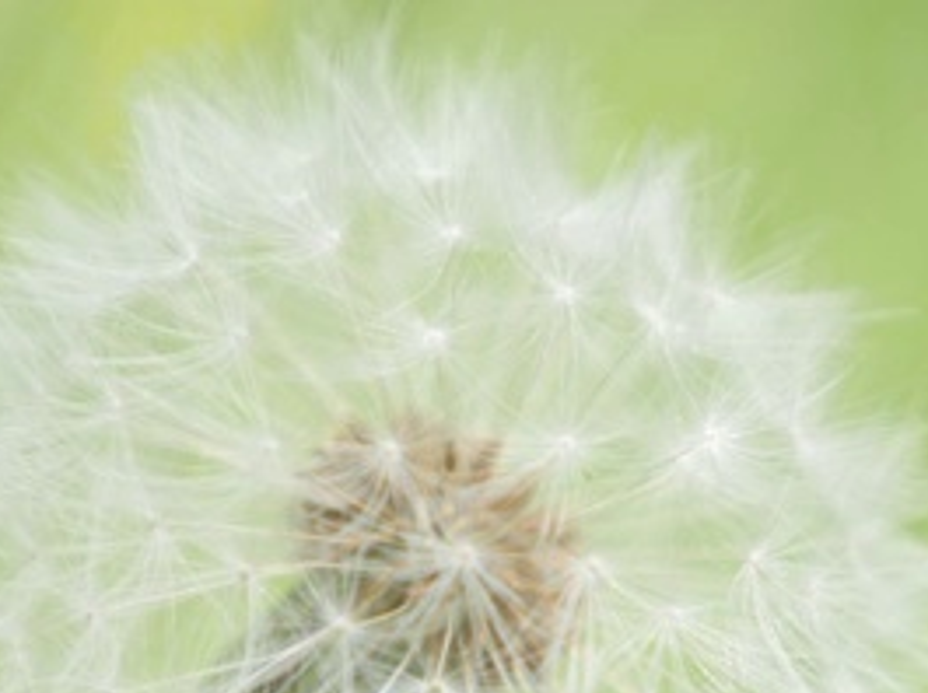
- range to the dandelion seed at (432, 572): 15.7 centimeters.
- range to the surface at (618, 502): 16.8 centimeters.
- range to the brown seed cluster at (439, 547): 15.7 centimeters.
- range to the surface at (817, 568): 17.1 centimeters.
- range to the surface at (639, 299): 17.1 centimeters.
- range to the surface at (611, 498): 16.7 centimeters.
